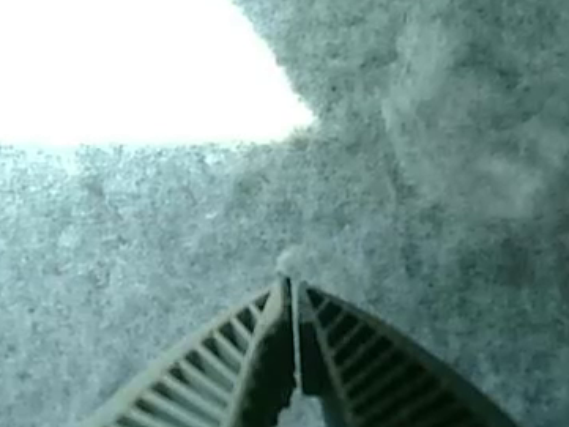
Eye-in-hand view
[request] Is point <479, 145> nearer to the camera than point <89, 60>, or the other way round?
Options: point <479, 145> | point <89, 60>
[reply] point <479, 145>
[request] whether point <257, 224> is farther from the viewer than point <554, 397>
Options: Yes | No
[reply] Yes
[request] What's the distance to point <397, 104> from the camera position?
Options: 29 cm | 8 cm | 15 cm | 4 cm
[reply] 15 cm
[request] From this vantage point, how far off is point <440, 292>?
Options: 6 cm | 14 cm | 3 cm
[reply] 14 cm
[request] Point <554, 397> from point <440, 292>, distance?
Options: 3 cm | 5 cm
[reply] 3 cm
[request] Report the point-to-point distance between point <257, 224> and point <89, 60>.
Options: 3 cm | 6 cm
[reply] 6 cm
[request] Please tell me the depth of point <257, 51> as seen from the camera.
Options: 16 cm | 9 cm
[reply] 16 cm
